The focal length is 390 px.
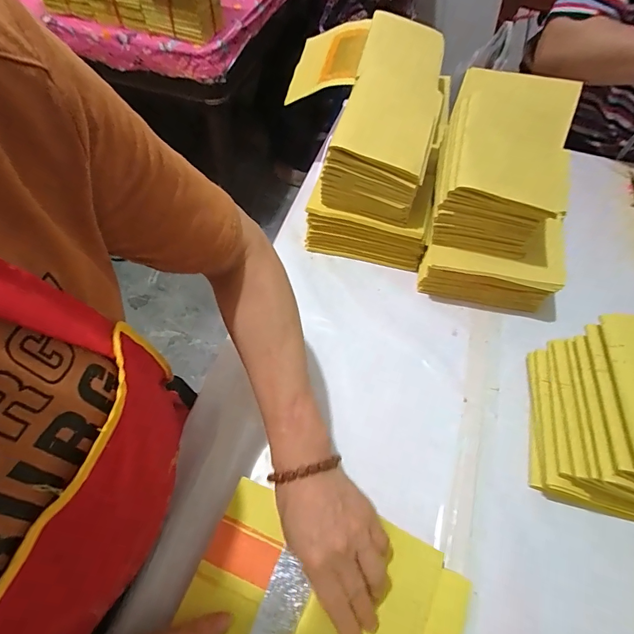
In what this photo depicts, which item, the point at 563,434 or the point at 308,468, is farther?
the point at 563,434

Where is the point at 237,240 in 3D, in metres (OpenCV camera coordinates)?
(-0.062, -0.060, 0.309)

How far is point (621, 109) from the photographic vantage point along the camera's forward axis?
2.488 ft

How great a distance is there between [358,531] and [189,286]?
1526 mm

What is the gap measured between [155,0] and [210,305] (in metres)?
1.01

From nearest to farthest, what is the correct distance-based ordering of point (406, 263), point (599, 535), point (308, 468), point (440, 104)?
point (308, 468) → point (599, 535) → point (406, 263) → point (440, 104)

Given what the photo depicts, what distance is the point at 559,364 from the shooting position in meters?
0.45

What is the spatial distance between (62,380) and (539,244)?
0.50 meters

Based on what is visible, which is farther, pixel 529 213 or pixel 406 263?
pixel 406 263

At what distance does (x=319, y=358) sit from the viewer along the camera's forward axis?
488 millimetres

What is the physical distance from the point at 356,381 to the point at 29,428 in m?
0.35

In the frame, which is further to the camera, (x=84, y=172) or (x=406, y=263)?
(x=406, y=263)

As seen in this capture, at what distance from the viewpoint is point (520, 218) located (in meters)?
0.45

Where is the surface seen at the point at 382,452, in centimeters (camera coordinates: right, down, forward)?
(7.4, 15.0, 43.7)

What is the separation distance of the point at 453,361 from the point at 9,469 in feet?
1.47

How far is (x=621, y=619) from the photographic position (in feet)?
1.25

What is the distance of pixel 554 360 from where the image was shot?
18.15 inches

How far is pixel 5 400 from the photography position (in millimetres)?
165

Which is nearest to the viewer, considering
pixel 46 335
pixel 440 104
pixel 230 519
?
pixel 46 335

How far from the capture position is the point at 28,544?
178 mm

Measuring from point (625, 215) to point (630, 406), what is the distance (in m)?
0.43

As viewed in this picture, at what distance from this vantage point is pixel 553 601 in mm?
390

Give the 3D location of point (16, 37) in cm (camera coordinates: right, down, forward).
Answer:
(-11.8, -11.0, 15.5)
